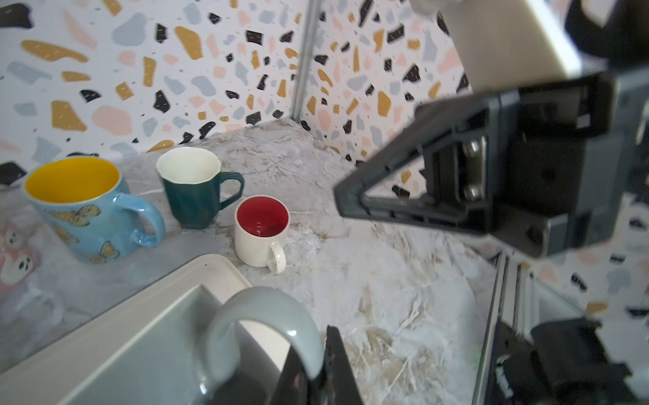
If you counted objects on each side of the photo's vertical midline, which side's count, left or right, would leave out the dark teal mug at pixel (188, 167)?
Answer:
right
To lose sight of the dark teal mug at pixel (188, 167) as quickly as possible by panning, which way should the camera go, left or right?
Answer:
right
